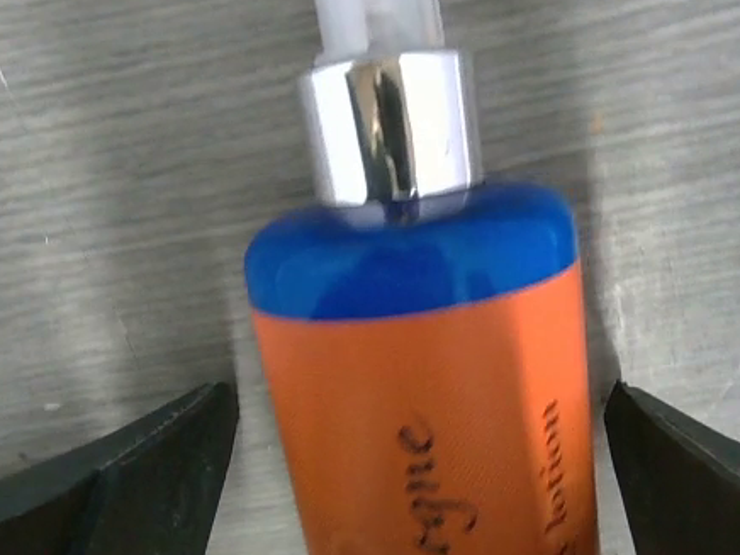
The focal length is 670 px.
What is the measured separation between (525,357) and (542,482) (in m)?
0.021

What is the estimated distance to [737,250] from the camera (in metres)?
0.137

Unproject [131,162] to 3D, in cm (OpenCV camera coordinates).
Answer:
(-4.8, -2.3, 14.2)

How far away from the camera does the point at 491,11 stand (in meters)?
0.130

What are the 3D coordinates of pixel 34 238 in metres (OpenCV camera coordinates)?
(-0.071, -0.008, 0.148)

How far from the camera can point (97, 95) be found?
0.458 feet

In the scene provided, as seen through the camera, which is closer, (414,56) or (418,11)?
(414,56)

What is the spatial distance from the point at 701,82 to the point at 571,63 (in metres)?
0.027

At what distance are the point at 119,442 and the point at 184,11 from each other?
82mm

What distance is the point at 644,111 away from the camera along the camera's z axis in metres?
0.132

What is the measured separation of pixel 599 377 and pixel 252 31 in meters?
0.103

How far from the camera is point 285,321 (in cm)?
10.1

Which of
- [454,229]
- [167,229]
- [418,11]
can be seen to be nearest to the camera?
[454,229]

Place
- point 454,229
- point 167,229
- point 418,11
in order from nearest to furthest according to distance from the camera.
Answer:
1. point 454,229
2. point 418,11
3. point 167,229

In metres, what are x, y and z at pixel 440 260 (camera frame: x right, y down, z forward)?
(0.010, -0.002, 0.093)

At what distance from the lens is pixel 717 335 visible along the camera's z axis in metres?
0.142

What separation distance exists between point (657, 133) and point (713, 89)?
1.4 cm

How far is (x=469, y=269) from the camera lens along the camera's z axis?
0.306 ft

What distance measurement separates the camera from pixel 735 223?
0.445 feet

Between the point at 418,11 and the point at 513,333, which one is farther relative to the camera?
the point at 418,11

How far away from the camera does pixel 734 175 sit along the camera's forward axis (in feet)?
0.437

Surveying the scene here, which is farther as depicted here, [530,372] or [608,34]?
[608,34]

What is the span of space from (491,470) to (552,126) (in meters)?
0.072
